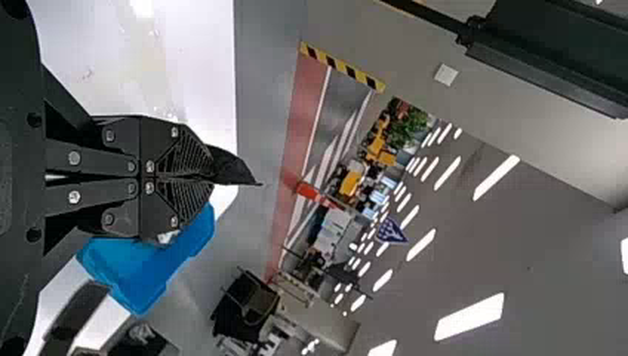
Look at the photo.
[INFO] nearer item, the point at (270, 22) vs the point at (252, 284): point at (270, 22)
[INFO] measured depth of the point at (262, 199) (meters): 4.12
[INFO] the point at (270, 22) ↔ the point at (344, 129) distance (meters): 4.61
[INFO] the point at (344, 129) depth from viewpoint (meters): 6.72
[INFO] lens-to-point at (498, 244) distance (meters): 3.66
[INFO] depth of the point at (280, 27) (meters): 2.37
